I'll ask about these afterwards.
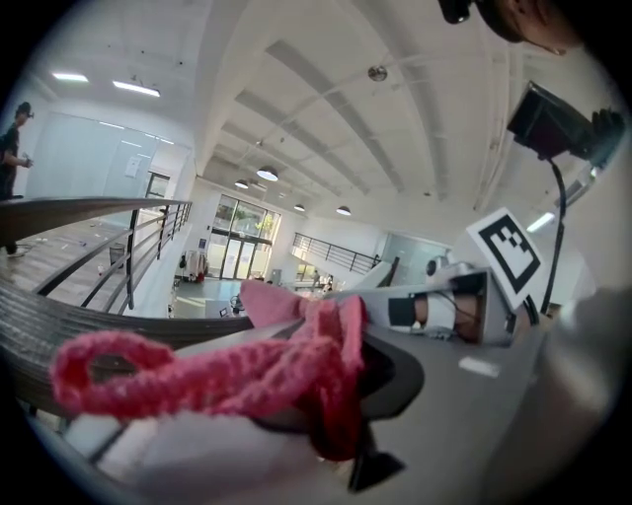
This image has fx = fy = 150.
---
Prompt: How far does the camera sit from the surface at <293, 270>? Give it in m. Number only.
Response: 8.16

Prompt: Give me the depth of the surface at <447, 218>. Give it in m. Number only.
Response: 3.74

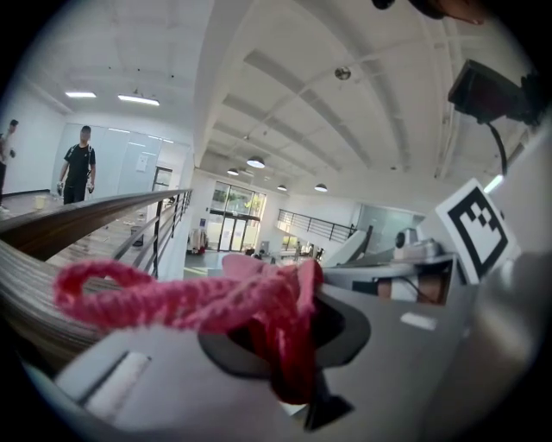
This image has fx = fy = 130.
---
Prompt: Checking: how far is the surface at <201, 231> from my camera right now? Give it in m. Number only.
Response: 6.22

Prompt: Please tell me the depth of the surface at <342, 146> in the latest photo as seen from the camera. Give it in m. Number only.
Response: 3.84

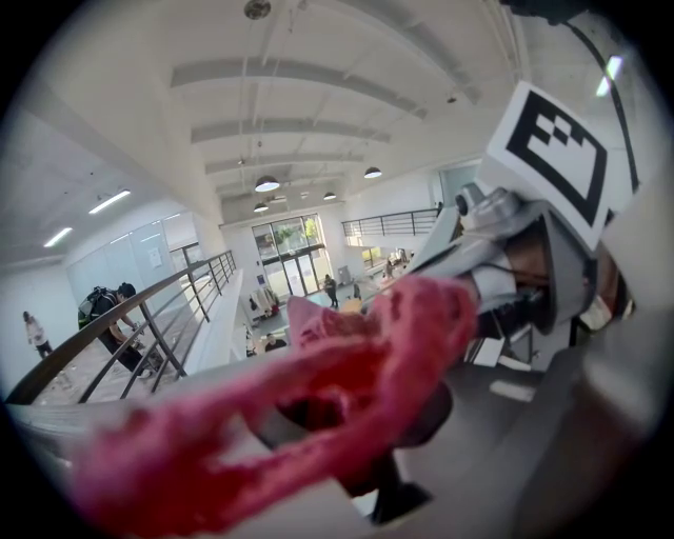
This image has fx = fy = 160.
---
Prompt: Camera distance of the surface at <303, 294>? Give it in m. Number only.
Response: 8.09

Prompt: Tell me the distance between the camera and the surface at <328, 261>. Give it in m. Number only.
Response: 8.42

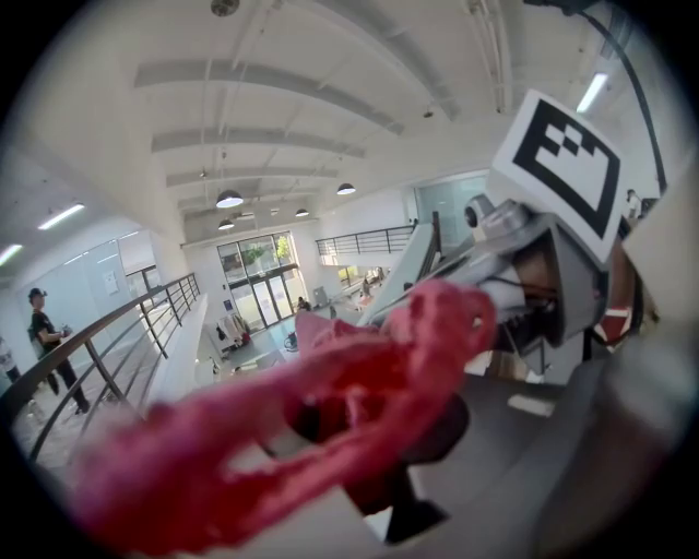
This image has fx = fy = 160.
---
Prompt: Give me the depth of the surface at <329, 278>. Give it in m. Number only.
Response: 8.82

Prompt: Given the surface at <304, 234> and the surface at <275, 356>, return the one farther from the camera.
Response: surface at <304, 234>

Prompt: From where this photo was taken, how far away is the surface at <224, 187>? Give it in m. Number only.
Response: 3.88

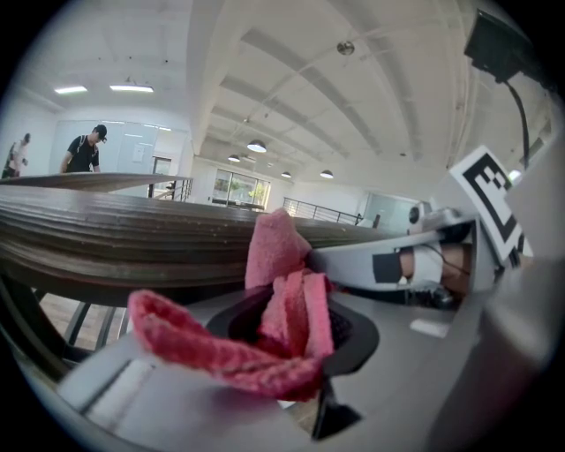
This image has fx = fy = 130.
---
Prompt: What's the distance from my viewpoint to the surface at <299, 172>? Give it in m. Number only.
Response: 7.40

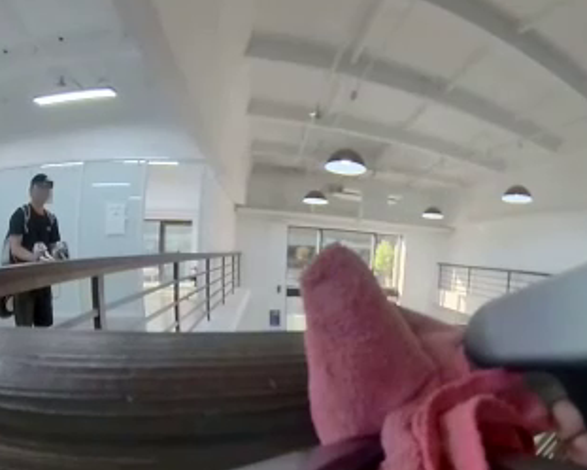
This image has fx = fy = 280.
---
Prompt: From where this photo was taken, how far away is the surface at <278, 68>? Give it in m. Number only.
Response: 3.91

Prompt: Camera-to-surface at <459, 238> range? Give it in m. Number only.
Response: 6.73

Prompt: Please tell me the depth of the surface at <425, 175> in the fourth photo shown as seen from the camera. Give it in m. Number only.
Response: 3.66

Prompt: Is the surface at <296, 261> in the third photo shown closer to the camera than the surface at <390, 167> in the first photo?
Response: nope

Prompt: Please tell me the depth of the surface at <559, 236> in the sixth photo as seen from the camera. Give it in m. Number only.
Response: 3.71

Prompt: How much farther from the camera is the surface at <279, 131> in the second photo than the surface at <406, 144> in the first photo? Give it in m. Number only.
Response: 0.97

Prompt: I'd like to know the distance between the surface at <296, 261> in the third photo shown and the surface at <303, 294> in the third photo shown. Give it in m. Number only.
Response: 1.79

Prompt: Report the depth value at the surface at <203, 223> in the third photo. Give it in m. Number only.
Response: 3.50

